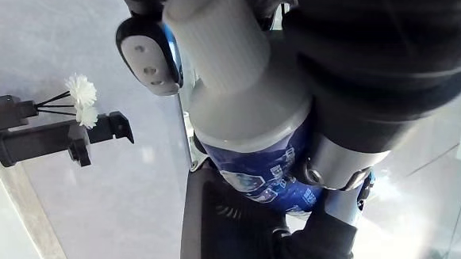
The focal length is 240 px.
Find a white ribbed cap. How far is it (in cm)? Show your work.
Pixel: (209, 16)
Opposite edges: (186, 52), (252, 13)
Size in pixels = sqrt((252 - 186)^2 + (52 - 13)^2) = 77 px
Actual size ≈ 2.3 cm
Distance = focal length * actual size / size in pixels = 240 * 2.3 / 77 = 7.2 cm
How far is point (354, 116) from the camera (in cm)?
6.6
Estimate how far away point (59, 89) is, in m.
0.406
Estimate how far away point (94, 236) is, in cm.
49.3
